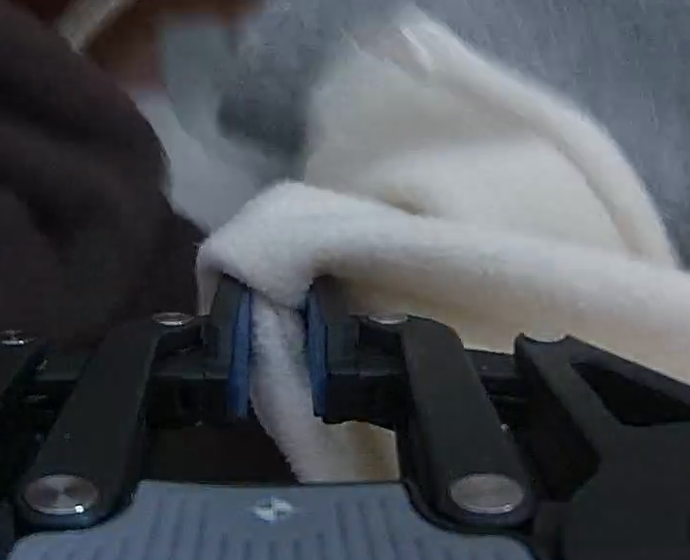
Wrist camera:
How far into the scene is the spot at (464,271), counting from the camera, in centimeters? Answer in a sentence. Relative to the camera, the spot at (464,271) sits at a depth of 13.4cm.
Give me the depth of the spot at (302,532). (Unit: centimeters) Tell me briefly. Measured from the camera, the spot at (302,532) is 6.3cm away.
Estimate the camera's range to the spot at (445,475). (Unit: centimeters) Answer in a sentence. In camera coordinates, the spot at (445,475) has a depth of 7.1cm.
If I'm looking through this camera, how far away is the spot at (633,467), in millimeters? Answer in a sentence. The distance from the camera to the spot at (633,467) is 69mm.
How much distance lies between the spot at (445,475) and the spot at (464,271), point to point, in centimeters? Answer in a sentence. In the real scene, the spot at (445,475) and the spot at (464,271) are separated by 6.7cm, point to point.
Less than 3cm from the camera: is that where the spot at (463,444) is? No.
